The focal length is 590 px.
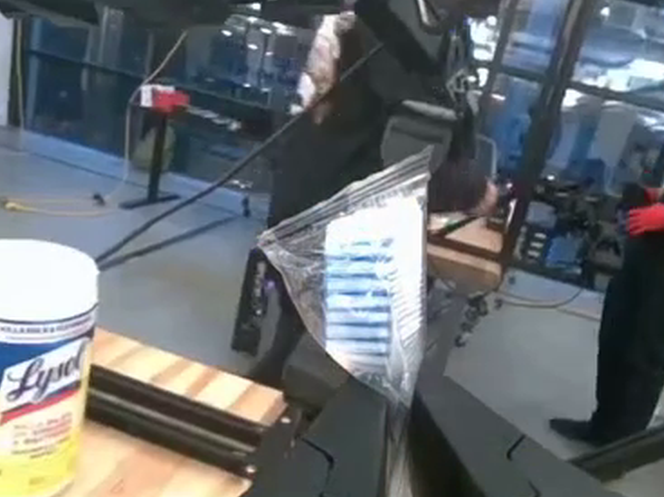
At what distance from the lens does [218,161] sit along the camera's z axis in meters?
4.696

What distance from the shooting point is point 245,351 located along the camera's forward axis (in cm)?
264.6

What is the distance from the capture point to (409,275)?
3.91 inches

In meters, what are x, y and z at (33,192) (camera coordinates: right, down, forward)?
(-2.128, -0.397, 4.222)

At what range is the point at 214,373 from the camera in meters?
0.800

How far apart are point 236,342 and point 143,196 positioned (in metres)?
2.470

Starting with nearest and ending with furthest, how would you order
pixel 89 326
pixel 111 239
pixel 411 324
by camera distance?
pixel 411 324 → pixel 89 326 → pixel 111 239

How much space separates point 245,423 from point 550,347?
10.913 ft

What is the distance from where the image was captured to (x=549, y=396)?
115.88 inches

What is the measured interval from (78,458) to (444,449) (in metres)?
0.600

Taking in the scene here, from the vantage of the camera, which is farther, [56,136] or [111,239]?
[56,136]

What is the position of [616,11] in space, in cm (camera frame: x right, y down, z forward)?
(198.4, -165.2, 408.8)

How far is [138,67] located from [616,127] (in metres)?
3.627

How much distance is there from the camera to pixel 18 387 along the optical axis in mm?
465

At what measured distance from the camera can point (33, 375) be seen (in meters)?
0.467

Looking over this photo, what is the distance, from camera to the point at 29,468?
0.491 meters

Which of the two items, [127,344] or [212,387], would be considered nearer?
[212,387]

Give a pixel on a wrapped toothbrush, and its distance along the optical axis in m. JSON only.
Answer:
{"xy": [359, 295], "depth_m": 0.102}
